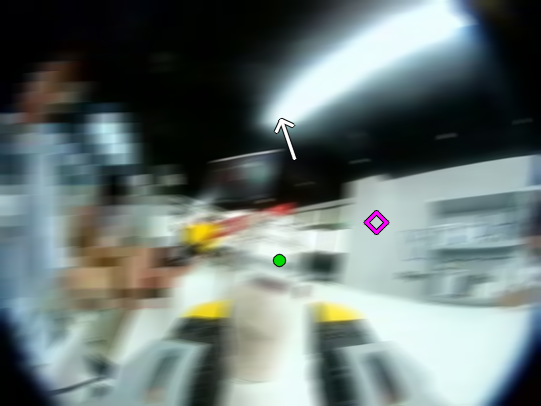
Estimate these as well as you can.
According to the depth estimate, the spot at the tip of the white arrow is 2.02 m from the camera.
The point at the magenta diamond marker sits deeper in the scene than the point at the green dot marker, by 2.38 m.
